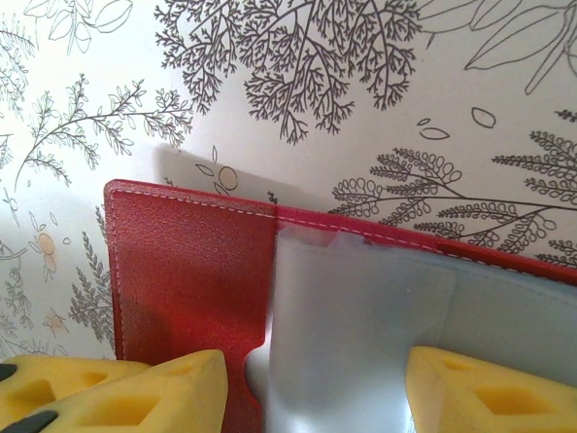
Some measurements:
### Relative to where the hand is now, is the red card holder at column 185, row 270 left or right?
left

### up/down in my cam frame to face the red card holder at column 185, row 270
up

### The red card holder at column 185, row 270 — how far ahead of the fingertips along the approach axis?
approximately 0.028 m

